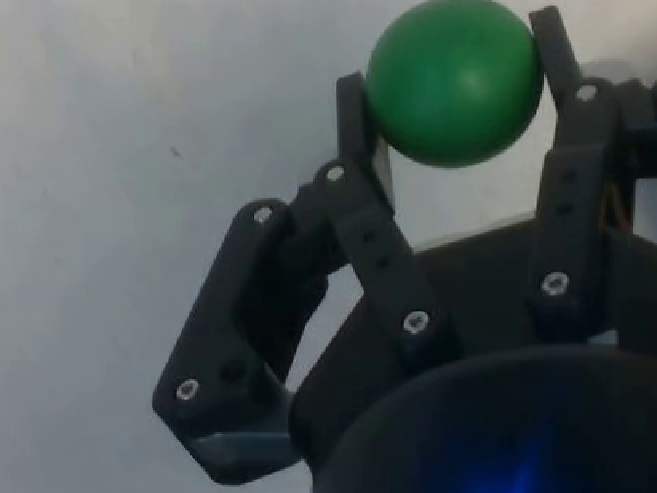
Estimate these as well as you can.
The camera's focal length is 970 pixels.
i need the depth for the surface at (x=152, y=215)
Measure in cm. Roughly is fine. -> 41 cm
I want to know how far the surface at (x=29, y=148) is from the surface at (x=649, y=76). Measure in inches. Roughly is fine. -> 10 in
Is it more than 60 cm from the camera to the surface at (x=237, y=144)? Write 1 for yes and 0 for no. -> 0
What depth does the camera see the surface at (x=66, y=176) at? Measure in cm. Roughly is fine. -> 40 cm
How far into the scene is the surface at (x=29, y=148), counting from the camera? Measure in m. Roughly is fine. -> 0.39 m
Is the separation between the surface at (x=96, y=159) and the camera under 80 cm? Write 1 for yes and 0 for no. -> 1
